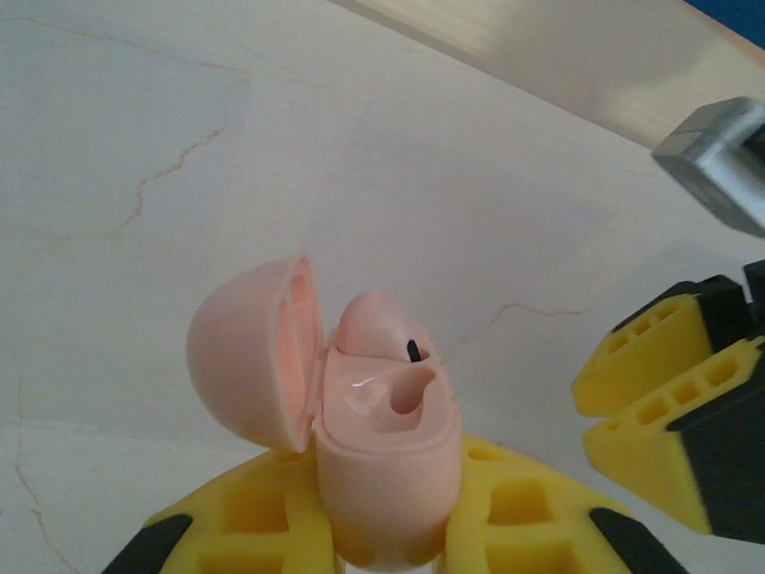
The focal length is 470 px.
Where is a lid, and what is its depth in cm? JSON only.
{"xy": [256, 334], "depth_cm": 6.1}
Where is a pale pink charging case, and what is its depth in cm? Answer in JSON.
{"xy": [269, 377], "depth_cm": 6.1}
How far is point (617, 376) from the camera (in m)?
0.193
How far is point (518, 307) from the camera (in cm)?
30.5
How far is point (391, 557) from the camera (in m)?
0.062
